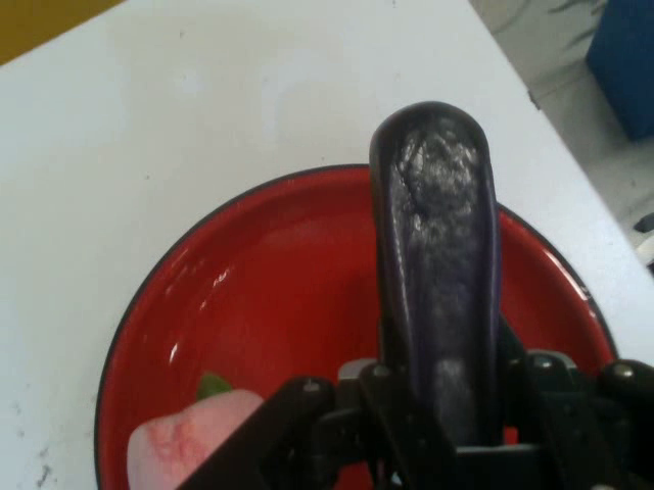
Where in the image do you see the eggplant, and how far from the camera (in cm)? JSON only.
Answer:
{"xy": [439, 256], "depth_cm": 16.4}

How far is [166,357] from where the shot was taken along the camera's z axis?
1.066ft

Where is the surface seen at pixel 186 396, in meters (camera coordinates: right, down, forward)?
(-0.074, 0.080, 0.324)

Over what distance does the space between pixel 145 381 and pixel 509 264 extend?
0.192 meters

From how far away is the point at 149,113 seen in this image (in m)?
0.381

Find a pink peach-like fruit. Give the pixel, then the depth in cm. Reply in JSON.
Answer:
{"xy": [189, 444], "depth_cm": 26.0}

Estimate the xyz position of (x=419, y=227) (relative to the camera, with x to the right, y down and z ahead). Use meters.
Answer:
(0.025, -0.005, 0.166)

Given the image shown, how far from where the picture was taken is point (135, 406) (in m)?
0.314

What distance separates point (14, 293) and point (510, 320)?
0.906 feet

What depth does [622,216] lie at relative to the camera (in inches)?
33.95

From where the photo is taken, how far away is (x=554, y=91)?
92.3 centimetres

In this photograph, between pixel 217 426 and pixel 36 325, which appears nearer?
pixel 217 426

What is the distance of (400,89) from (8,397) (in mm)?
281

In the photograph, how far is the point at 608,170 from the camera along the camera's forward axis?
882 mm

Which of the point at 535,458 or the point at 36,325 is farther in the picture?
the point at 36,325

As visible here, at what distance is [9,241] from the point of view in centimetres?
37.0

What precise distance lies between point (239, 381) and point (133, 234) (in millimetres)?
108

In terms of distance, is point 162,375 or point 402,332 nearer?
point 402,332

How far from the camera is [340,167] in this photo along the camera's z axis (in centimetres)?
31.8

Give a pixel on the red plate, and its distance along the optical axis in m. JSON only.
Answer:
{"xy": [267, 296], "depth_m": 0.333}
